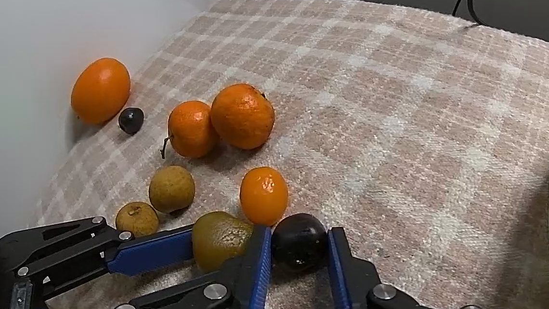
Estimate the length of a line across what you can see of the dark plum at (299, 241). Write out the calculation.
Actual size ≈ 2.5 cm
Edge pixels: (299, 213), (299, 272)
Size in the image = 272 - 213 = 59 px
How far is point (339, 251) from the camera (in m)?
0.101
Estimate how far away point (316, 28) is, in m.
0.228
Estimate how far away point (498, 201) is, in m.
0.110
